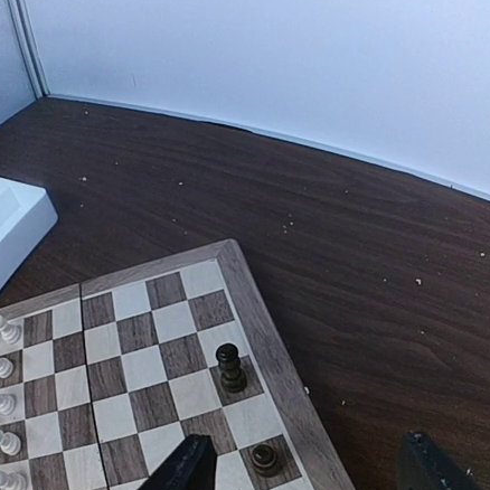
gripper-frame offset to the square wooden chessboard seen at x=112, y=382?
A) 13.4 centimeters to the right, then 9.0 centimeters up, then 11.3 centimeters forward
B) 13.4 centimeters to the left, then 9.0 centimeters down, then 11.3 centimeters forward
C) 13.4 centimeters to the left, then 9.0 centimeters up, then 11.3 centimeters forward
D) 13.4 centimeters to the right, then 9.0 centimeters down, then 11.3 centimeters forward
B)
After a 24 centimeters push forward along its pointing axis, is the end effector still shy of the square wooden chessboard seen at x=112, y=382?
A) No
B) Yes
A)
